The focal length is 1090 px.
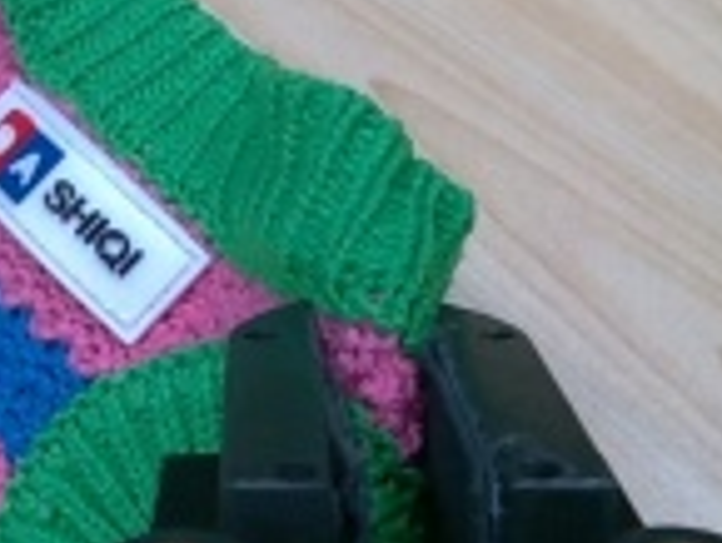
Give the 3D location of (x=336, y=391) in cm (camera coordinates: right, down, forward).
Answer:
(-0.2, 1.1, 9.5)

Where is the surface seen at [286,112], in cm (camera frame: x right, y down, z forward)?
(-0.8, -1.6, 11.1)

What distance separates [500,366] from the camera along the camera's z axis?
0.305ft

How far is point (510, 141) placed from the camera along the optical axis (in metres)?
0.197

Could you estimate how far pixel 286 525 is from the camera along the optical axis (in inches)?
2.85

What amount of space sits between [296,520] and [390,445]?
2.3 centimetres

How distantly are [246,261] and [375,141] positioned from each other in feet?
0.057

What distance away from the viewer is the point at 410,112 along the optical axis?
0.198 m

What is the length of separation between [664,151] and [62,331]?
126 millimetres

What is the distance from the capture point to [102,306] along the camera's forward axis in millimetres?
109

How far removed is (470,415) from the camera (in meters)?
0.085

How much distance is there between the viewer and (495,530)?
0.246 ft

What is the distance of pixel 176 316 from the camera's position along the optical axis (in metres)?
0.107

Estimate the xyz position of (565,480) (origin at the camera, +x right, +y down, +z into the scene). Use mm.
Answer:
(14, 14, 75)

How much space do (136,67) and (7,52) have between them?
0.016m

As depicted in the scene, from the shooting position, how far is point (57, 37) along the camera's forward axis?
5.05 inches

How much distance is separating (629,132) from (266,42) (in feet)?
0.225

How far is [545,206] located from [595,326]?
0.024m
